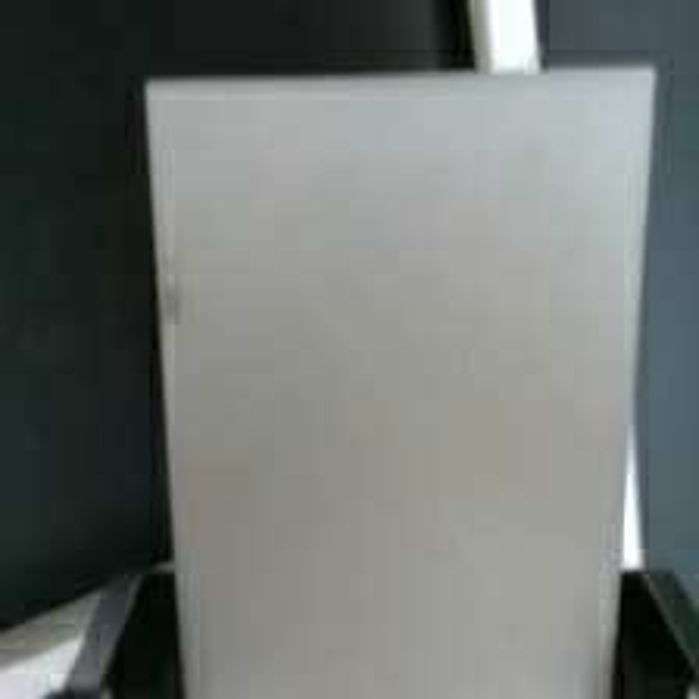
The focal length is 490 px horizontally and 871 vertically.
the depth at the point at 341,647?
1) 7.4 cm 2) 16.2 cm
1)
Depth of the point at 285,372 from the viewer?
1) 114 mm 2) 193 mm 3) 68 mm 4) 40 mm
3)
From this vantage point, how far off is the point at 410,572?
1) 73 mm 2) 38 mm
1)
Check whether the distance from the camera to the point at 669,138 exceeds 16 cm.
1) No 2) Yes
2)
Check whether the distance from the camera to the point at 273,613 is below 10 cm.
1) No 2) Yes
2)
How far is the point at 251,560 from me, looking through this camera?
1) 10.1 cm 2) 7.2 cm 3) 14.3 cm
2)
